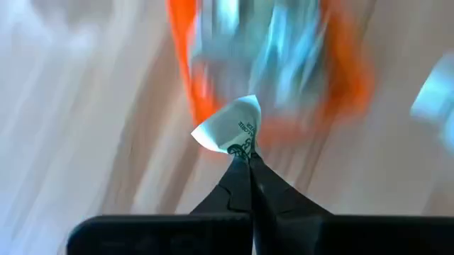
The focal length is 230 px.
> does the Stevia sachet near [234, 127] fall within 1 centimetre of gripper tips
No
